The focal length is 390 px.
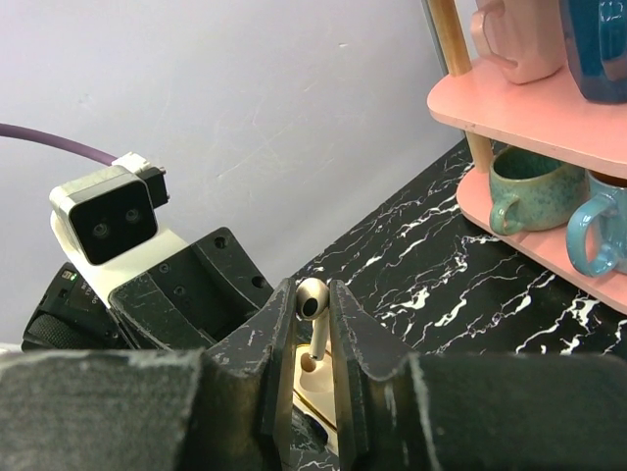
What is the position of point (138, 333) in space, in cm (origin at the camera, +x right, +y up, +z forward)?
(-8.5, -4.4, 18.1)

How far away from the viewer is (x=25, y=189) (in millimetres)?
527

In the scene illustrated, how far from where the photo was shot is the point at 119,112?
1.785 feet

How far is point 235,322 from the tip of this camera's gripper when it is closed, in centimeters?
8.6

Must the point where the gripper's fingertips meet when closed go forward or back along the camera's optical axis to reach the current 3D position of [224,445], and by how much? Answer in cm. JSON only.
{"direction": "back", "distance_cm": 10.2}

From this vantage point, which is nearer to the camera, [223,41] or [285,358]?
[285,358]

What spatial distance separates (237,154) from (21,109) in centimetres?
29.3

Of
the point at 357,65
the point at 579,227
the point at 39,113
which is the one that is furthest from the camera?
the point at 357,65

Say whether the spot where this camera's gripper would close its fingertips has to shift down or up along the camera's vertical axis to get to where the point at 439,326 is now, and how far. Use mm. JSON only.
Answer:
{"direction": "down", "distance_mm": 89}

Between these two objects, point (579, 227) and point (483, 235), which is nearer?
point (579, 227)

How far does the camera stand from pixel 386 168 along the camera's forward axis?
0.770 metres

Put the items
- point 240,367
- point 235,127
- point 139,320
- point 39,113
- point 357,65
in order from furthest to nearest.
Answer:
point 357,65 > point 235,127 > point 39,113 > point 139,320 > point 240,367

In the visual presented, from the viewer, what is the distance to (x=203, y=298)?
21.3 cm

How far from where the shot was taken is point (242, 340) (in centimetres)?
8.8

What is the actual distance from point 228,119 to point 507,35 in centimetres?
40.4

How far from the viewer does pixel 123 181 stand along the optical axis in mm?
197

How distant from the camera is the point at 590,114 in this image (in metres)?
0.335

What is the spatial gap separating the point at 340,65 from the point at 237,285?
1.852 feet

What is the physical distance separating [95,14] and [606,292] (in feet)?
2.256

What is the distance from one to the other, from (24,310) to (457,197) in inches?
27.23

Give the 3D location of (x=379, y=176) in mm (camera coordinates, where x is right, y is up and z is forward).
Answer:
(125, 127, 769)

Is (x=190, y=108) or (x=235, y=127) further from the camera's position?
(x=235, y=127)

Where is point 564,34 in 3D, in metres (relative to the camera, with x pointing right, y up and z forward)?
(0.210, 0.174, 0.322)

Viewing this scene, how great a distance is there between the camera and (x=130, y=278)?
0.206 m

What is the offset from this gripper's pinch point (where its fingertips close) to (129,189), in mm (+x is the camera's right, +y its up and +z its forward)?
(-96, 45, 49)

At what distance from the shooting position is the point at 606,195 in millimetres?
336

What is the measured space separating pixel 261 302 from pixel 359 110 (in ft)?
1.901
